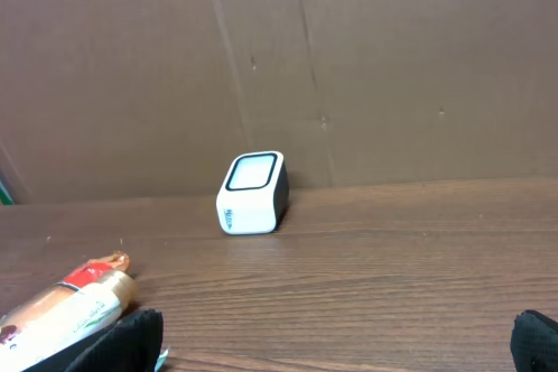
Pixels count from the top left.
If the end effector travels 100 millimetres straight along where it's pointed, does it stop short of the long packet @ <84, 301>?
yes
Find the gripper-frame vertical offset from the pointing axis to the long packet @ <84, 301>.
181 millimetres down
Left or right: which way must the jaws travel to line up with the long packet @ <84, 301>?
left
